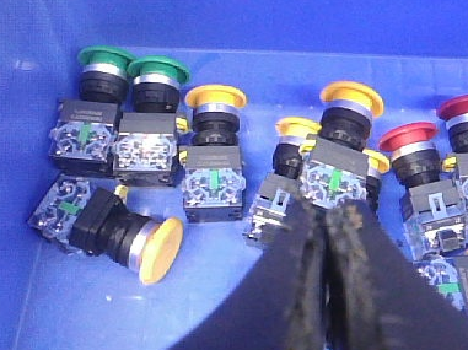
Input: Which way is the yellow round domed push-button cap near <163, 245> from the fingertips, left or right, and how far?
Output: Left 84 mm
Input: Is the yellow button near <209, 93> at a distance of less than 340 mm from the tips of the gripper fingers? Reply YES or NO.
Output: YES
Input: if the hand moves 400 mm straight ahead, does it still fall short of the yellow round domed push-button cap near <163, 245>
Reply YES or NO.
Output: NO
